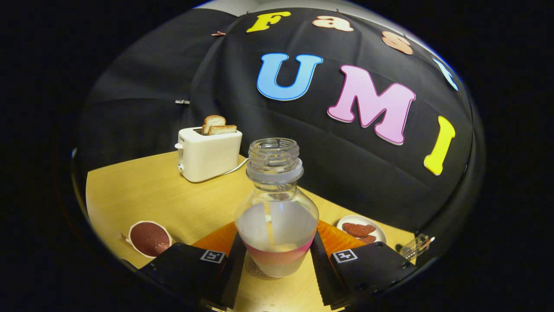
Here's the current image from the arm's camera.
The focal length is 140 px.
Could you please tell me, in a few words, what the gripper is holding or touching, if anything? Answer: A clear plastic bottle
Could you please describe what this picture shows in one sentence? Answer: A fisheye view shows a gripper around a clear bottle above a wooden table with a white toaster holding bread, a cup and a dish of reddish-brown food, in front of a black cloth decorated with colourful letters.
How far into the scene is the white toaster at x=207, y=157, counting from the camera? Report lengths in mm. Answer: Depth: 387 mm.
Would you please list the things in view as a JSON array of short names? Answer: ["toaster", "bread slices", "clear bottle", "cup with reddish-brown contents", "white dish with reddish-brown food", "wooden table", "black cloth backdrop", "colourful letters", "gripper fingers"]
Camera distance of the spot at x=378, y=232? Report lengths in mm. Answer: That's 322 mm.
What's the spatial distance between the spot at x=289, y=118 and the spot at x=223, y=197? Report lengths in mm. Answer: Approximately 467 mm.
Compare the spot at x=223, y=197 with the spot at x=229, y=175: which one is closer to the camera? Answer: The spot at x=223, y=197 is closer.
